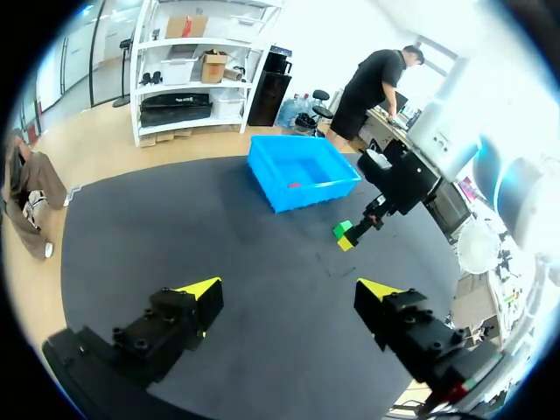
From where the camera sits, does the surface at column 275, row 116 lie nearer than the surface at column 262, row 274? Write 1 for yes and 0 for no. 0
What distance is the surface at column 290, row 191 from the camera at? 12.0 inches.
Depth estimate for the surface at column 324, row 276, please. 12.1 inches.
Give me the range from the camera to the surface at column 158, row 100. 43.4 inches.
